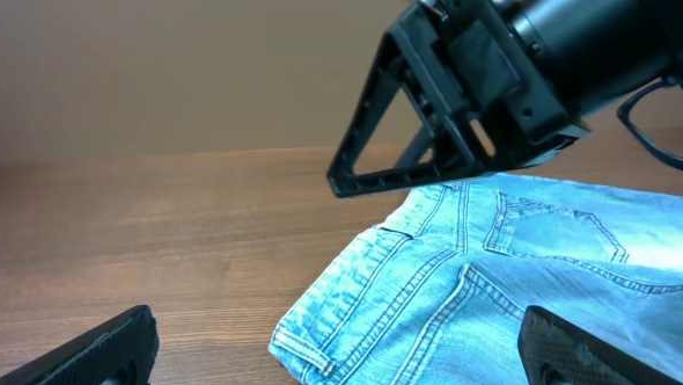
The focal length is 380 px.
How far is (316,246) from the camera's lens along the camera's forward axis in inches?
15.54

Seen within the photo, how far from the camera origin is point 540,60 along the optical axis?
5.43 inches

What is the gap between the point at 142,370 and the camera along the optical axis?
0.09 m

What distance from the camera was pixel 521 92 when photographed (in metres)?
0.13

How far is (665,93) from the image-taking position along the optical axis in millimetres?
610

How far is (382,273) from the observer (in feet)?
0.99

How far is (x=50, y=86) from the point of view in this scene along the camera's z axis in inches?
21.30

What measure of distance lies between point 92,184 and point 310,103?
1.089ft

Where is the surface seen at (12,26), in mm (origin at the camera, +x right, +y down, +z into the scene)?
(-439, -222, 496)

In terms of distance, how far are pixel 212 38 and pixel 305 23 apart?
5.15 inches

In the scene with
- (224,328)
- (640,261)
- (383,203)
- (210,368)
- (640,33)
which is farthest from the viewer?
(383,203)

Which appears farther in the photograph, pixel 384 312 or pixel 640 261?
pixel 640 261

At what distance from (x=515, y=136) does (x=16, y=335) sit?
0.39m

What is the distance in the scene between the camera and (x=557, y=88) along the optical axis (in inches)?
5.50

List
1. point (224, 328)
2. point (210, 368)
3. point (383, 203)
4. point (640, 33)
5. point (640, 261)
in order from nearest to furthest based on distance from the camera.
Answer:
point (640, 33) < point (210, 368) < point (224, 328) < point (640, 261) < point (383, 203)

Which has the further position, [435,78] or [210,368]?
[210,368]

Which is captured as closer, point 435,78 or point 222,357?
point 435,78

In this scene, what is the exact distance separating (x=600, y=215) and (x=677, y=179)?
172 mm

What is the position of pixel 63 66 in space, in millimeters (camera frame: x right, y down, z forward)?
(-396, -178, 528)

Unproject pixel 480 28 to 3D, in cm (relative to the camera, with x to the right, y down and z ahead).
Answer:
(5.0, -5.9, 13.3)

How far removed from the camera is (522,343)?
9.5cm

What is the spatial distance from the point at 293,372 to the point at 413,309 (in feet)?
0.32

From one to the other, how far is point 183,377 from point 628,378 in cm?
28.1
